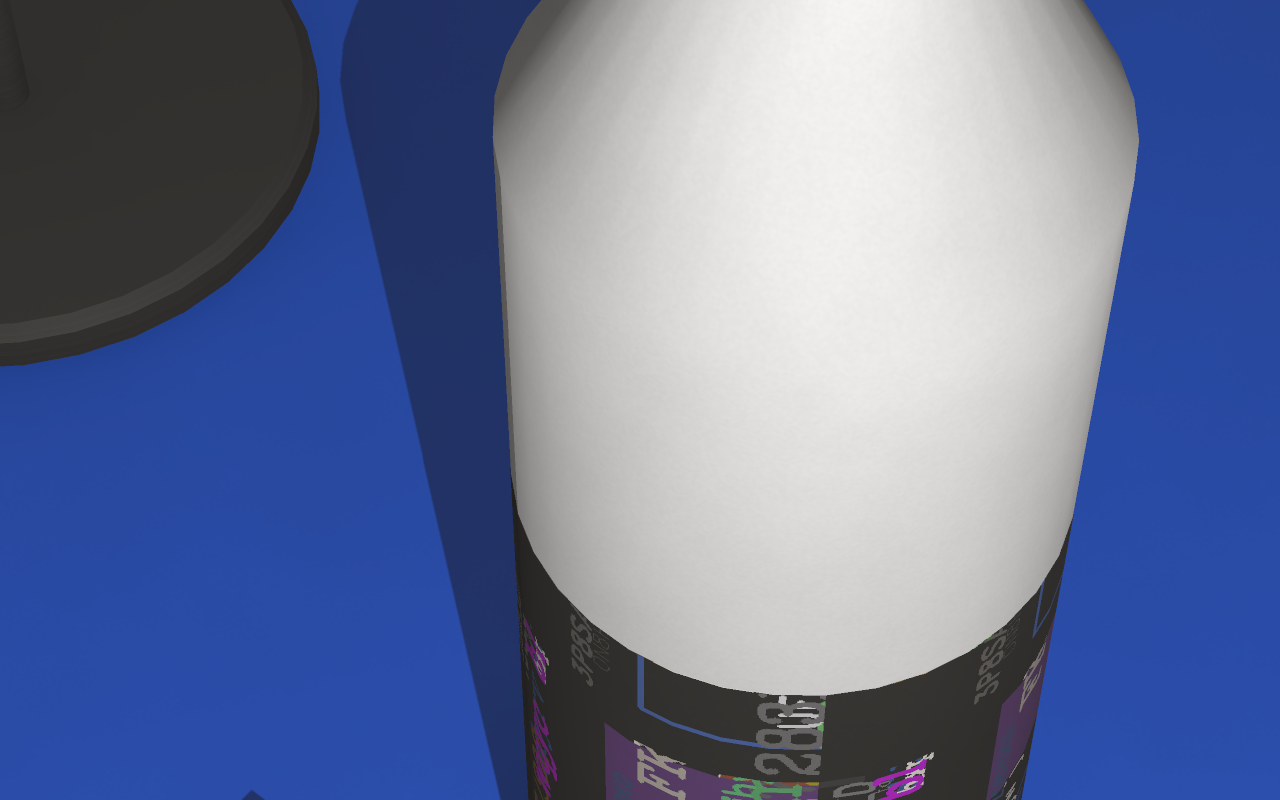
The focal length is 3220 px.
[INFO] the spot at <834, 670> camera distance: 46.8 cm.
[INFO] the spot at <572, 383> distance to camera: 43.8 cm.
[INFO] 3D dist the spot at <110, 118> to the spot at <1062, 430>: 34.2 cm.
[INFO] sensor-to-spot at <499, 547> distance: 67.8 cm.
